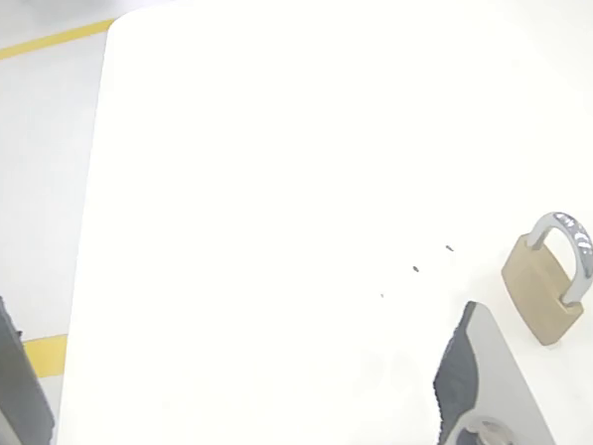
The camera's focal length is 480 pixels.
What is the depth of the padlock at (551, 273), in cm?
22.2
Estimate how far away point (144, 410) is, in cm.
25.0
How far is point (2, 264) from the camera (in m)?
1.343
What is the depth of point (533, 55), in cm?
33.3
